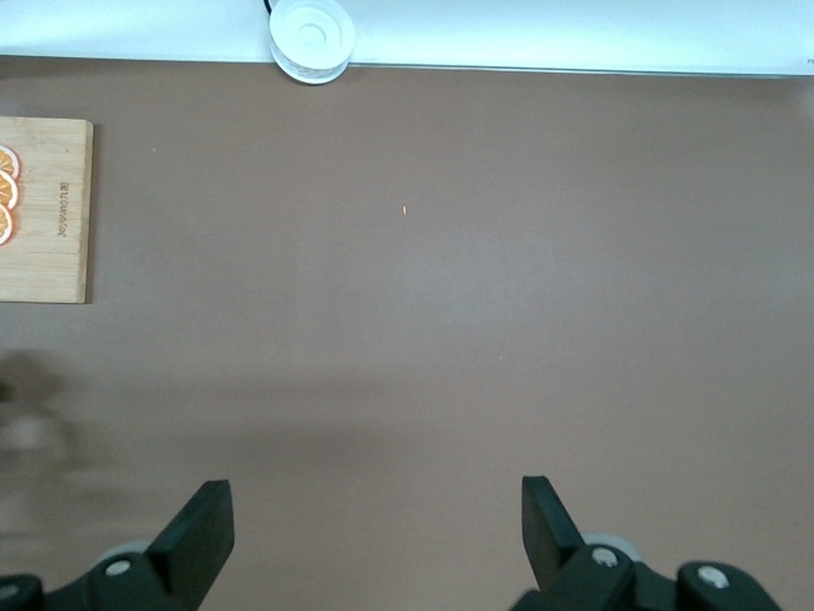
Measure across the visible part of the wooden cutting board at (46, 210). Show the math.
Physical span ≈ 23.0 cm
Opposite edges: (46, 119), (46, 301)
Span in pixels = 301 - 119 = 182 px
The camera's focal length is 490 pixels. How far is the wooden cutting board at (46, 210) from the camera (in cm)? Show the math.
Depth = focal length * physical span / span in pixels = 490 * 23.0 / 182 = 61.9 cm
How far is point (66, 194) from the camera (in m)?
0.62
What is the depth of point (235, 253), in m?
0.64
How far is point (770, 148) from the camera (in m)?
0.65
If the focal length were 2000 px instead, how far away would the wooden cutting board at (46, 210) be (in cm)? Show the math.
Depth = focal length * physical span / span in pixels = 2000 * 23.0 / 182 = 252.7 cm
